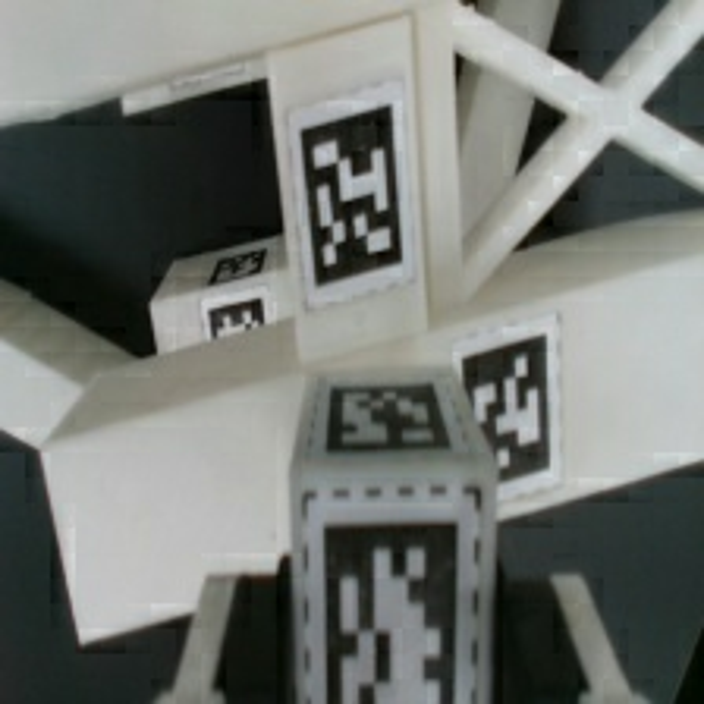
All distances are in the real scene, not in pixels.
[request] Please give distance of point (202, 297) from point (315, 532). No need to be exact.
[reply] 125 mm
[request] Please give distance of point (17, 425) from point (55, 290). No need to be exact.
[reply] 37 mm
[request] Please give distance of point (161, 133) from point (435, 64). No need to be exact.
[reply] 132 mm
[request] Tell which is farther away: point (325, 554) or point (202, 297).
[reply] point (202, 297)
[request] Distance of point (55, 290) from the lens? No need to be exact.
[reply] 211 mm
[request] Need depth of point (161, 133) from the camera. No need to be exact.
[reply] 202 mm
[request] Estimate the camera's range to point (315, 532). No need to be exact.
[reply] 72 mm
